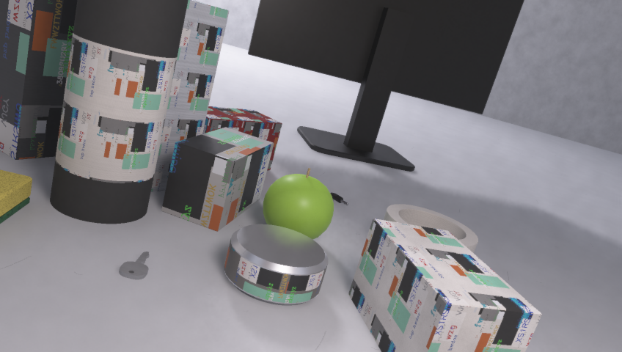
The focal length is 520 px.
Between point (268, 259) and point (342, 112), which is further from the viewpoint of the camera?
point (342, 112)

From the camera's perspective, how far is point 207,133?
0.564 metres

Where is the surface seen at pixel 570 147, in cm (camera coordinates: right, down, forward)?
(121.4, -13.2, 242.8)

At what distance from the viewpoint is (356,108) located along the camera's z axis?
39.58 inches

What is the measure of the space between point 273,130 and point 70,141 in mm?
330

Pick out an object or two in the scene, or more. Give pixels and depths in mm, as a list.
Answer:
- key [135,268]: 402 mm
- can [275,264]: 402 mm
- monitor [388,57]: 977 mm
- box [436,295]: 335 mm

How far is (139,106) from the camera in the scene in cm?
44.2

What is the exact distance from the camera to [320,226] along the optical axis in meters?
0.517

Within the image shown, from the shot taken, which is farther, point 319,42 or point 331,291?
point 319,42

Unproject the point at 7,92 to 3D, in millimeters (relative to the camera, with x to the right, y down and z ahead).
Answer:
(-316, -87, 539)

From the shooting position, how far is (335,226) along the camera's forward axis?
0.613 meters

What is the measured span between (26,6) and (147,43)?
0.579 feet

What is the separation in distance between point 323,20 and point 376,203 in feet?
1.284

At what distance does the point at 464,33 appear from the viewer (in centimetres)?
102.2

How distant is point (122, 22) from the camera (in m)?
0.413

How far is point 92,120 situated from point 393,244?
0.881 ft

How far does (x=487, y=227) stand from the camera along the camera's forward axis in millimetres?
783

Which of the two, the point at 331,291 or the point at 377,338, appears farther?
the point at 331,291
